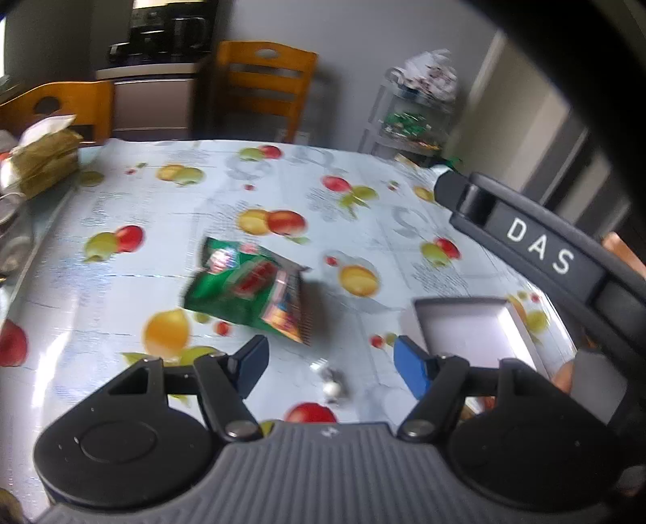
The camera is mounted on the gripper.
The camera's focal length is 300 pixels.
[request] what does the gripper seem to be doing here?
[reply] It seems to be approaching the small items on the table, maybe to pick one up and put it in the open box.
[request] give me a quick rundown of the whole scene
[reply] A black gripper reaches over a table covered with a fruit-patterned cloth. A shiny green packet, a small silvery item and an open white box sit on it, with a tissue pack off to the left. Wooden chairs and a small shelf rack stand in the background.
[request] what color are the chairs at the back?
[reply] orange-brown
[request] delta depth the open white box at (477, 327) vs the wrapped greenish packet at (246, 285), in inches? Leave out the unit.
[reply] 4.9
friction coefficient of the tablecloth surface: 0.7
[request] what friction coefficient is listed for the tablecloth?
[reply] 0.7
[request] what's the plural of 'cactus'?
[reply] cacti or cactuses
